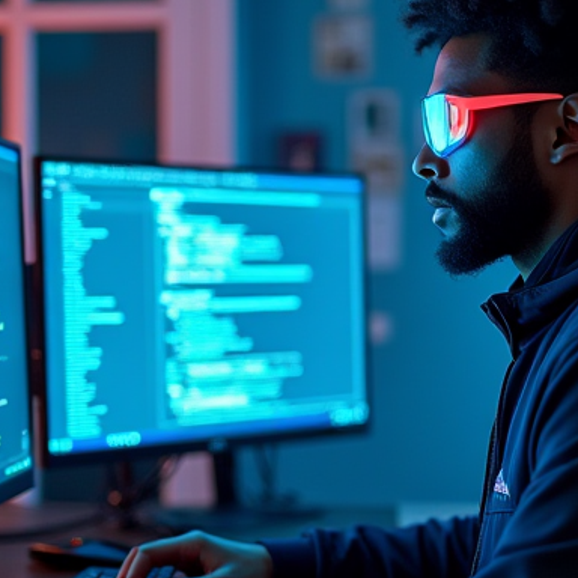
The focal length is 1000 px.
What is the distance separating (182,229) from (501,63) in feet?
2.00

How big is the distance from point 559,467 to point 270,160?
2002mm

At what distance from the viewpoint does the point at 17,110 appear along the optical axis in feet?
9.00

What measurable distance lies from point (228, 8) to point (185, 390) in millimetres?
1367

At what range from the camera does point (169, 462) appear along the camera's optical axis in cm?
210

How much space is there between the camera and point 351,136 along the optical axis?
2.64m

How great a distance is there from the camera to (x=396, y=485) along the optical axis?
2645 mm

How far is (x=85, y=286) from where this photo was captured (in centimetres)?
145

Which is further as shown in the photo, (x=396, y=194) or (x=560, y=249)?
(x=396, y=194)

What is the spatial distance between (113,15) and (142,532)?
5.25 ft

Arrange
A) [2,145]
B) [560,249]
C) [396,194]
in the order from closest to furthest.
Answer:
[560,249]
[2,145]
[396,194]

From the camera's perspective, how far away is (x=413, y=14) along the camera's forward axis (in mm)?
1297

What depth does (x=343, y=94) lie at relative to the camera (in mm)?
2648

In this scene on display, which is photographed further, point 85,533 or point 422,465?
point 422,465

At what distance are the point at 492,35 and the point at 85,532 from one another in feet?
3.15

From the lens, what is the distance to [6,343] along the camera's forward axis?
120 centimetres

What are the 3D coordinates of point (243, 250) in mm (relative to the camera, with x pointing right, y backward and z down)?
(-72, -1598, -61)

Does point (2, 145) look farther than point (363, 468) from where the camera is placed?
No

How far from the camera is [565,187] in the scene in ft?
3.54

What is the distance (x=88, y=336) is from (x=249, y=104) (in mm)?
1364

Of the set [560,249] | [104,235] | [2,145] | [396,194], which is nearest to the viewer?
[560,249]

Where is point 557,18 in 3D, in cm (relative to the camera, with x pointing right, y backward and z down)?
(29, -107, -29)

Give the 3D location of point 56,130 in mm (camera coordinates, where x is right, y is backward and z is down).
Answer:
(-695, -3048, -474)
